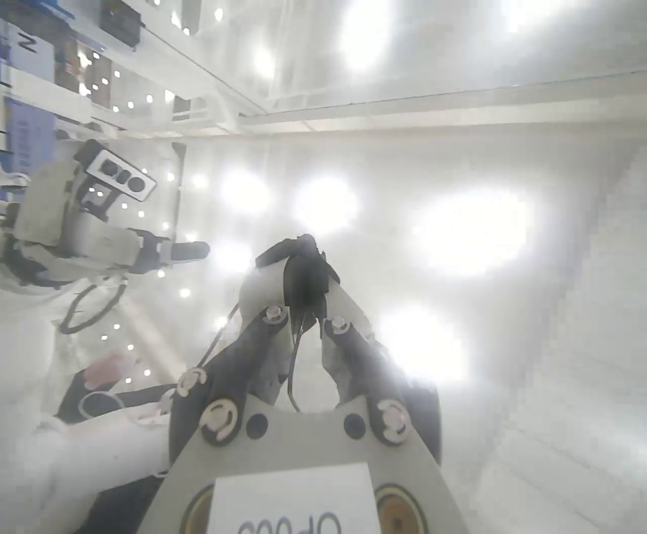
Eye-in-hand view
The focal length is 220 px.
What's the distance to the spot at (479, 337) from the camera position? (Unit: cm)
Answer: 341.4 centimetres
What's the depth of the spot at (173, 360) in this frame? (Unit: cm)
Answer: 522.8 centimetres
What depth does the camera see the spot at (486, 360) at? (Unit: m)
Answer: 3.399 metres
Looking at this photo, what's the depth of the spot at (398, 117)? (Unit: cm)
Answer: 359.4 centimetres
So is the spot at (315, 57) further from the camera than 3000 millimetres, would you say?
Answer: yes
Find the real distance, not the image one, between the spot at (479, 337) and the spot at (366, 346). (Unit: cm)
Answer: 431.9 centimetres
